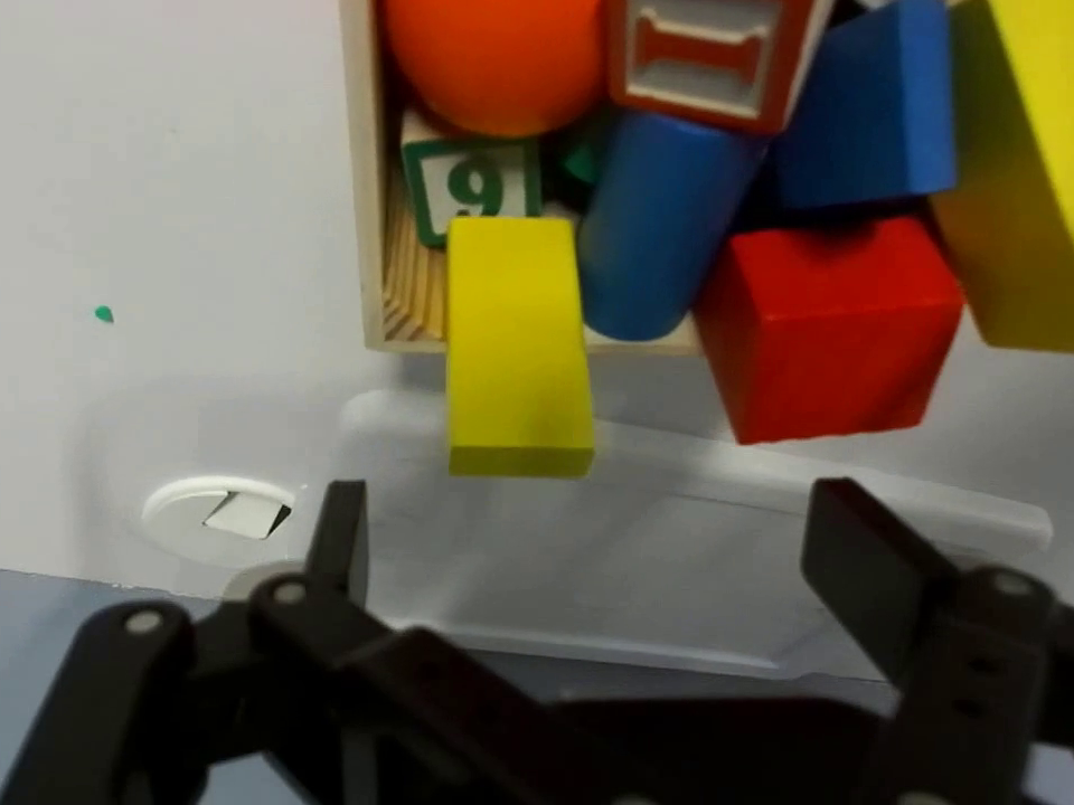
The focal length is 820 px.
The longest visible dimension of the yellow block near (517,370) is 0.059 m.
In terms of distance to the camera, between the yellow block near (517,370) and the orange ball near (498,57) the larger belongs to the yellow block.
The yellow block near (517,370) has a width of 0.029 m.
